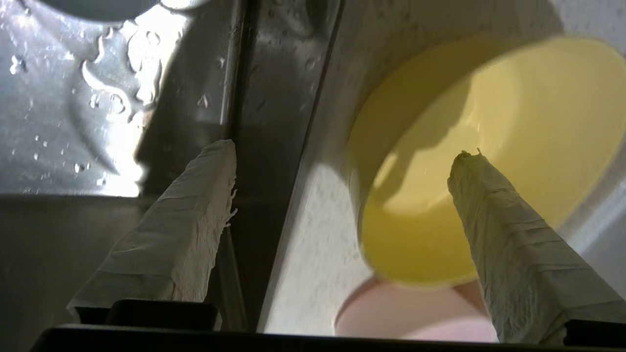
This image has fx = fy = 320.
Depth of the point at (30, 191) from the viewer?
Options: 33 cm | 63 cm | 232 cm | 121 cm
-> 33 cm
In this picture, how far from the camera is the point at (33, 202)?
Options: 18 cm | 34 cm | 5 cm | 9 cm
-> 34 cm
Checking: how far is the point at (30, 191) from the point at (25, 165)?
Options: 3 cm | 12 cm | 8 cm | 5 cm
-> 3 cm
